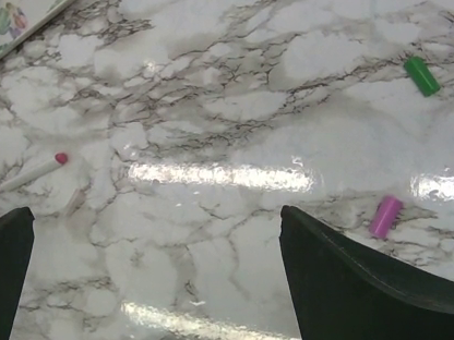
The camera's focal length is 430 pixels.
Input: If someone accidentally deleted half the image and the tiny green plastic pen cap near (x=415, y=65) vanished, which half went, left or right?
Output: Right.
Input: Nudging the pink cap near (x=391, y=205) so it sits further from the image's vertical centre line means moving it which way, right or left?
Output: Right.
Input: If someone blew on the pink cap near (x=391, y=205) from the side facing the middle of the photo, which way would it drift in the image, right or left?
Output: Right.
